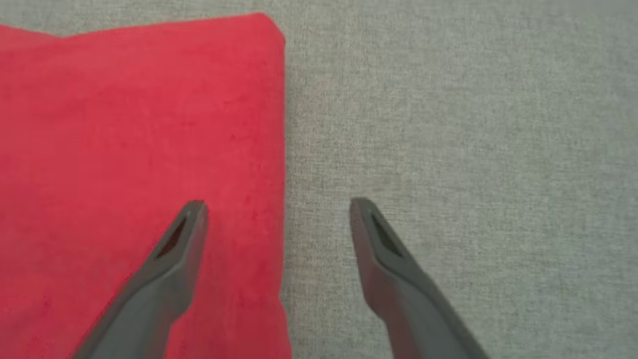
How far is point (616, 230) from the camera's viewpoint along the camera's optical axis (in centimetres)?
16.8

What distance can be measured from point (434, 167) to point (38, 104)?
0.169 meters

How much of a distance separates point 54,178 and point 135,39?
0.226ft

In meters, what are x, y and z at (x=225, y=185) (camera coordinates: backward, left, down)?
(-0.130, 0.035, 0.002)

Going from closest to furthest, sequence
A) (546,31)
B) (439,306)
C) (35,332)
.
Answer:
(439,306) → (35,332) → (546,31)

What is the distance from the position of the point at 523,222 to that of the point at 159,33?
0.578ft

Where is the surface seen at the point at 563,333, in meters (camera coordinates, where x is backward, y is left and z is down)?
(-0.153, -0.096, 0.061)

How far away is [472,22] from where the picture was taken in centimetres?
19.3

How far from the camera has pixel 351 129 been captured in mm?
164

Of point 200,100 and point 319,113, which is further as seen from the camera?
point 319,113

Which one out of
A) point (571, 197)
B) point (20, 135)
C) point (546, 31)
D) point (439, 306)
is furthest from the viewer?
point (546, 31)

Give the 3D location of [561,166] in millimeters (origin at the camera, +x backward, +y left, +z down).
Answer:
(-173, -106, -6)

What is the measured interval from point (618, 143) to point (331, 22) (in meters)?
0.145

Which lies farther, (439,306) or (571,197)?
(571,197)

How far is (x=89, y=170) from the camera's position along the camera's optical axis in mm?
125

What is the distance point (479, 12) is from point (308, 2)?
0.088 metres

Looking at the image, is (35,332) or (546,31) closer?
(35,332)

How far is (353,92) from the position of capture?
0.559 ft

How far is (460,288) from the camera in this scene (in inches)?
5.95

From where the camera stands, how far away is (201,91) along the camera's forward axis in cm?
14.1

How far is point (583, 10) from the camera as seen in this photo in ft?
0.676

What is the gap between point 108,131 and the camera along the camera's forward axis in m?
0.132
